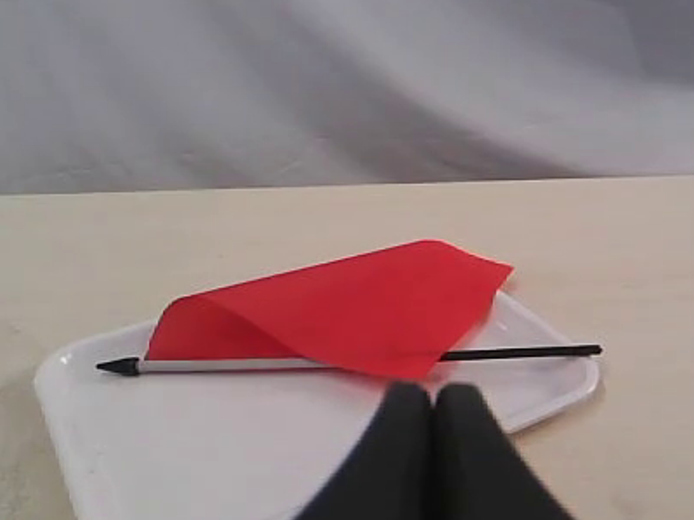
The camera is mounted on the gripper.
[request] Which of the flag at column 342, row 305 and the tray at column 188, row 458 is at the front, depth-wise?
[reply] tray
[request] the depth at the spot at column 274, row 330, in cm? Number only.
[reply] 49.3
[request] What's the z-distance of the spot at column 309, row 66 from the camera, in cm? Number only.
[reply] 126.5
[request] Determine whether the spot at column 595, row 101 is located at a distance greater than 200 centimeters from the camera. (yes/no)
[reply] no
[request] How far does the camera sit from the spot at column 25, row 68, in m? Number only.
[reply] 1.277
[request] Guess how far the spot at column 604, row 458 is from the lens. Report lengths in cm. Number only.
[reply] 41.3
